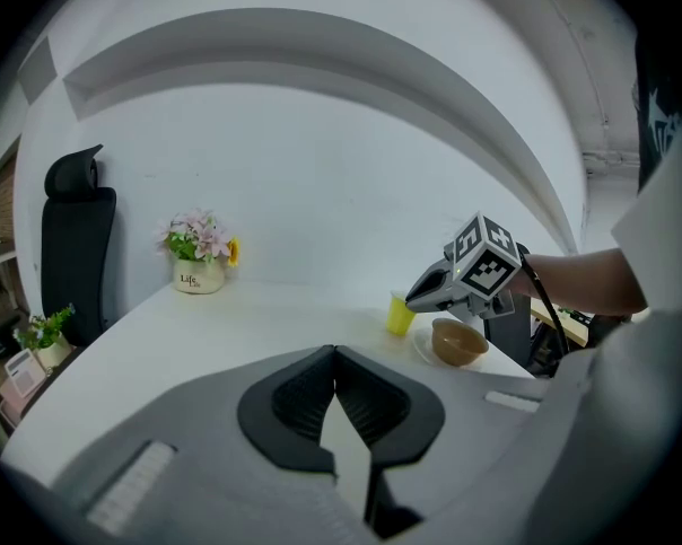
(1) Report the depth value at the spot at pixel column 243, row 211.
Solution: roughly 40.0 centimetres
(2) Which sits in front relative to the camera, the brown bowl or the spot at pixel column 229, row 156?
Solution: the brown bowl
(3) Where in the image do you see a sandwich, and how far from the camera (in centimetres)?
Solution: There isn't a sandwich in this view.
